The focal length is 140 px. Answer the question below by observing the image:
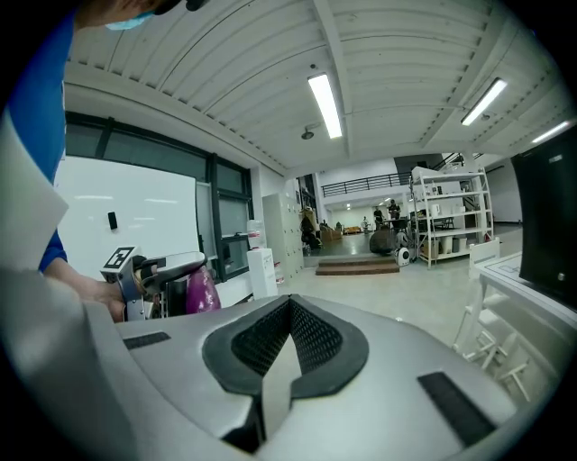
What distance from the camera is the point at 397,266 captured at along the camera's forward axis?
2344mm

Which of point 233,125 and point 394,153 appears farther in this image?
point 394,153

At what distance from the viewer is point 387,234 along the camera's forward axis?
9.507ft

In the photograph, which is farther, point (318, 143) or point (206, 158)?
point (318, 143)

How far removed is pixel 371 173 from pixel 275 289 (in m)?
5.628

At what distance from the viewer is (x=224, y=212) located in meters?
2.370

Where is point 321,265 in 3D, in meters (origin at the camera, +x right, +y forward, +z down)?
(0.766, 3.329, 0.898)

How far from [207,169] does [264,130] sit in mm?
1253

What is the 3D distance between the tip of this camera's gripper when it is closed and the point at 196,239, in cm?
134.5

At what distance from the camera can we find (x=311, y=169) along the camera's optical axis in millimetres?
3621

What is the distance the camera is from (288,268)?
8.536 ft

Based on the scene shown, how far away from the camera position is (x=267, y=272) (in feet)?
6.578

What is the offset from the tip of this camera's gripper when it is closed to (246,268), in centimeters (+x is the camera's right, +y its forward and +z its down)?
(-93.6, 264.4, 77.8)

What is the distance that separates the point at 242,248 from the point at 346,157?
11.182 feet

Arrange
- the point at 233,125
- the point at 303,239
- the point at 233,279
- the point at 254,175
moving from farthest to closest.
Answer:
the point at 303,239 → the point at 254,175 → the point at 233,279 → the point at 233,125

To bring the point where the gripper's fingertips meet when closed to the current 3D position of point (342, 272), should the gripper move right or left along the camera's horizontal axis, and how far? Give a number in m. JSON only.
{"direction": "right", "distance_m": 1.107}

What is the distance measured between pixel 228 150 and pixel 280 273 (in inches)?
98.21

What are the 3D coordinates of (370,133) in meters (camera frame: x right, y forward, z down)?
(1.650, 2.258, -2.010)

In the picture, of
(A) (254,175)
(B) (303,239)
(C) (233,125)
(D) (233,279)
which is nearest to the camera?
(C) (233,125)

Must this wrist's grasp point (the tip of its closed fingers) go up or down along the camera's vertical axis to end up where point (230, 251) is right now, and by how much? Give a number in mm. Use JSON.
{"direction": "down", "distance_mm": 363}

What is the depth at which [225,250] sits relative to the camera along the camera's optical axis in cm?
232.6

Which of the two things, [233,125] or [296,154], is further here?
[296,154]

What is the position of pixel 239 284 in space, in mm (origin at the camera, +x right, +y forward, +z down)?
(-909, 2216, 976)

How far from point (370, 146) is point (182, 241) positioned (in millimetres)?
4012

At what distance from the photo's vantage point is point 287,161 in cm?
343.5

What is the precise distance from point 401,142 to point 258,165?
11.647 ft

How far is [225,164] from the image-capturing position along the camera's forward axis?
96.56 inches
